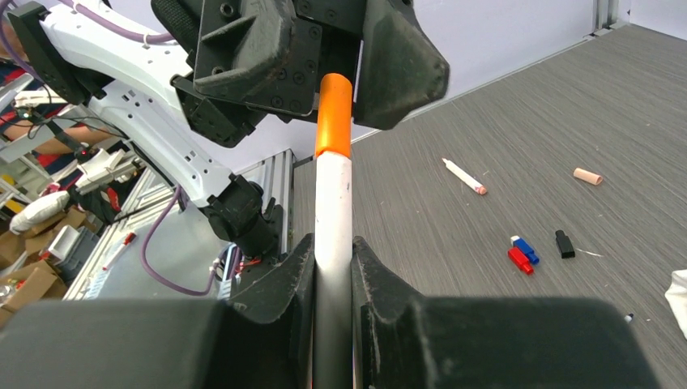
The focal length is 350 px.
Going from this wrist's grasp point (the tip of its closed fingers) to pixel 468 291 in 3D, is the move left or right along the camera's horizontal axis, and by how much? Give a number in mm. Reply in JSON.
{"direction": "right", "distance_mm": 154}

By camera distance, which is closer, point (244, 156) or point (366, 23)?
point (366, 23)

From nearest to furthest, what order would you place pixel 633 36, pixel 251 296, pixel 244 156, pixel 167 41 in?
pixel 251 296
pixel 167 41
pixel 633 36
pixel 244 156

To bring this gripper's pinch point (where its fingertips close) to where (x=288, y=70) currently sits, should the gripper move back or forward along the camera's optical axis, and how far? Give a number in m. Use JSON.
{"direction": "forward", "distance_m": 0.028}

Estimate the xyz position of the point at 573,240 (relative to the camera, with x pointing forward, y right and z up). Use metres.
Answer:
(0.398, 0.268, -0.048)

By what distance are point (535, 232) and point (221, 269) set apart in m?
0.51

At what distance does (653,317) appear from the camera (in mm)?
316

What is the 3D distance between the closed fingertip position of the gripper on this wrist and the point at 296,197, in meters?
0.57

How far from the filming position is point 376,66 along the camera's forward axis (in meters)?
0.17

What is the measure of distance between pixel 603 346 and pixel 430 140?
2.121 ft

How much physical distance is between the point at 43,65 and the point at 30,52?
0.62 inches

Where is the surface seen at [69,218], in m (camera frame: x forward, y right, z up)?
(3.013, -2.346, -0.170)

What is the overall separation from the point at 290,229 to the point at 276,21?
54.9cm

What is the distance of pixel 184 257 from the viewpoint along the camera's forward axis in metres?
0.72

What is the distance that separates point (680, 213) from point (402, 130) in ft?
1.46

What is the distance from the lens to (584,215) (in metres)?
0.41

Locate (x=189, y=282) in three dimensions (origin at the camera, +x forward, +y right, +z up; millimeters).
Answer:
(646, -278, -155)

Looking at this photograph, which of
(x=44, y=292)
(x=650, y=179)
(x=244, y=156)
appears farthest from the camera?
(x=44, y=292)

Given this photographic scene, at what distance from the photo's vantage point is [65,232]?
277.9 cm

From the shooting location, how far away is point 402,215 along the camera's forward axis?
0.54 metres

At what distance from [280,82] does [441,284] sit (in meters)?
0.34

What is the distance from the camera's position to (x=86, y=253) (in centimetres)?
286.0

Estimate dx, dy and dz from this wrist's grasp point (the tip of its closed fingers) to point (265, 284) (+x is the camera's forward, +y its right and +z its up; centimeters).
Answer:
(-5.9, -1.6, -0.4)

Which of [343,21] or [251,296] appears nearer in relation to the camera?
[251,296]

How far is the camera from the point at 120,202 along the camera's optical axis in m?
1.17

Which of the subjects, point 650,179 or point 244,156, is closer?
point 650,179

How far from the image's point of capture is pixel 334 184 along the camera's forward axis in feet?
0.39
